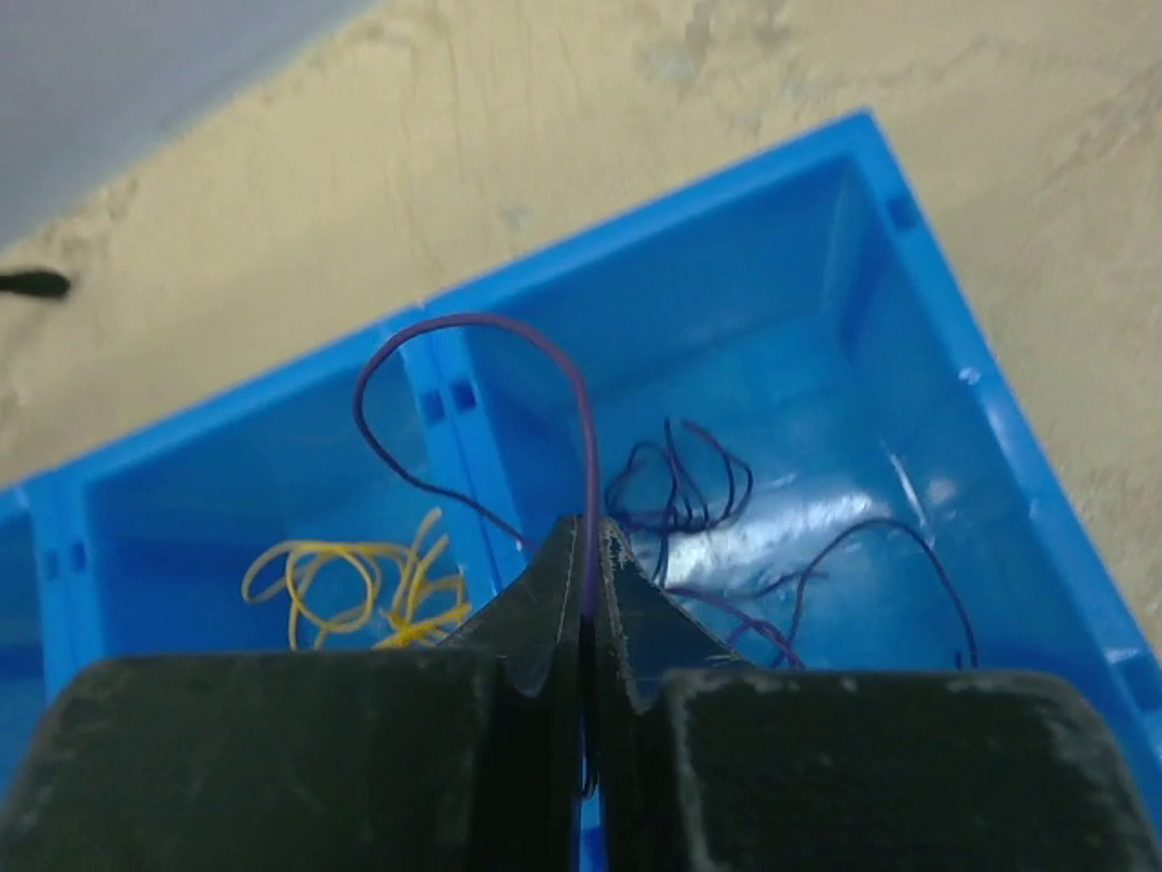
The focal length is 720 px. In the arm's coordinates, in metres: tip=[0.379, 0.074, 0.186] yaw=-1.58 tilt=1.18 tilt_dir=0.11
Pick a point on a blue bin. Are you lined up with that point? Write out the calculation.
Blue bin: pixel (776, 304)
Going straight down, the gripper lands at: (701, 594)
Offset right in the image ≈ 0.039 m
Offset up in the image ≈ 0.112 m
Image right, in the arm's axes = (cos(yaw), sin(yaw)) = (cos(-1.58), sin(-1.58)) = (-0.009, -1.000)
Image up, in the arm's axes = (-sin(yaw), cos(yaw)) = (1.000, -0.009)
Move = offset right · image right + offset up · image up = 0.039 · (-0.009, -1.000) + 0.112 · (1.000, -0.009) = (0.112, -0.040) m
New position = tip + move = (0.379, 0.074) + (0.112, -0.040) = (0.491, 0.034) m
Length of the move = √(0.112² + (-0.040)²) = 0.119 m
Lined up (within 0.02 m)? 0.119 ≥ 0.02, so no
